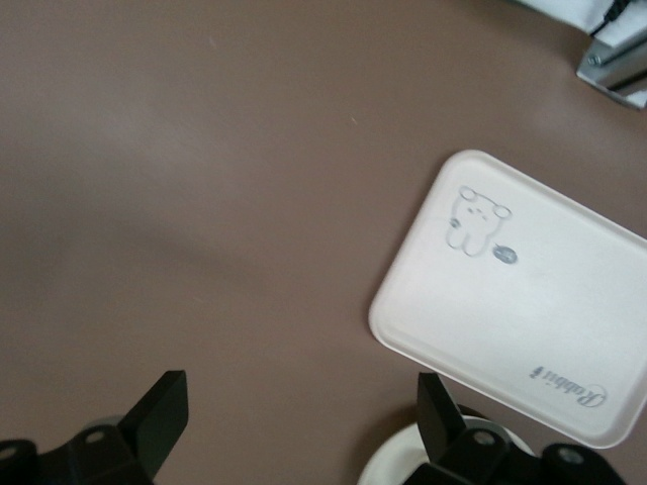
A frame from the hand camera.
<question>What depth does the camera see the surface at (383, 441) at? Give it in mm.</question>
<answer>roughly 416 mm</answer>
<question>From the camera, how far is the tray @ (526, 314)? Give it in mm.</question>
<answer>roughly 410 mm</answer>
